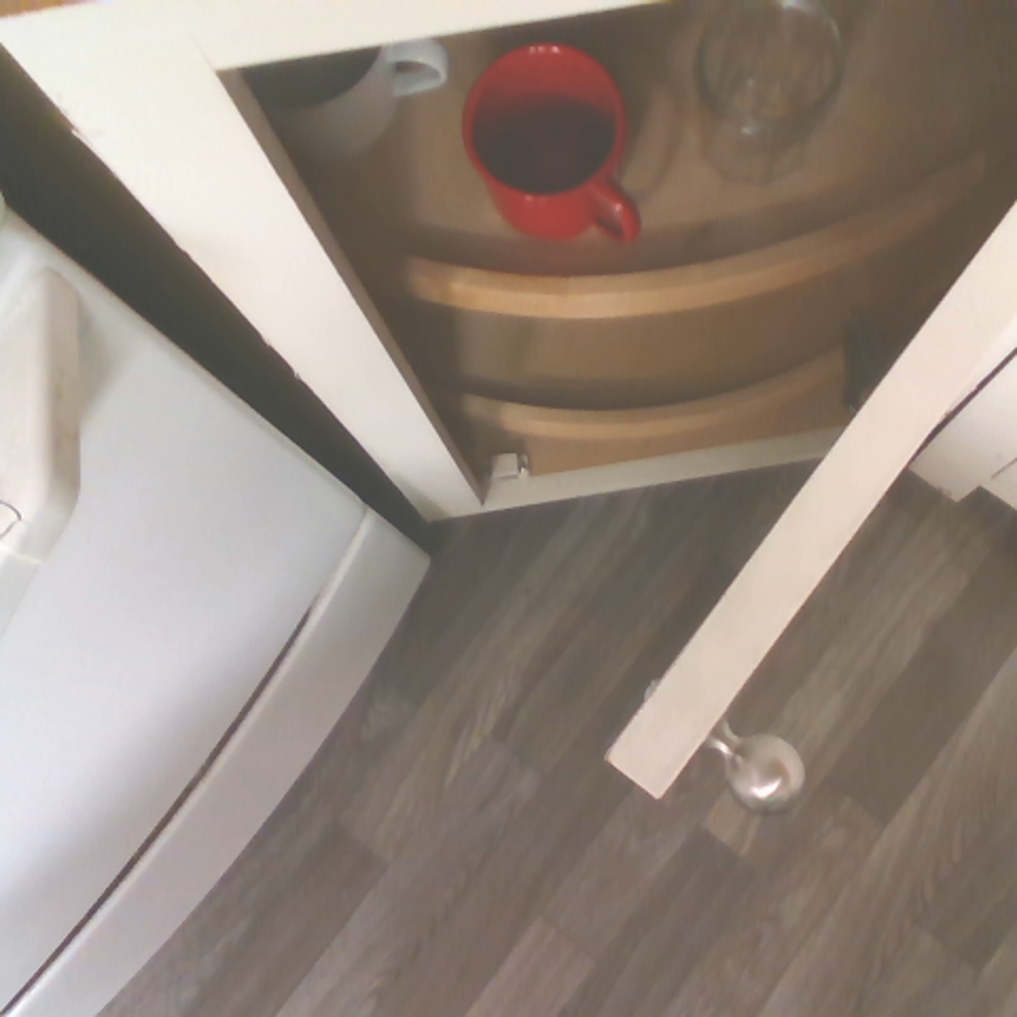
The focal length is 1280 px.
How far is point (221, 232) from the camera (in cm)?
49.6
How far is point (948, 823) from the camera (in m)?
1.12
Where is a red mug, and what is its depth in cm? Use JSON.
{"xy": [543, 126], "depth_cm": 75.8}
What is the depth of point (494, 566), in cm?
117.8
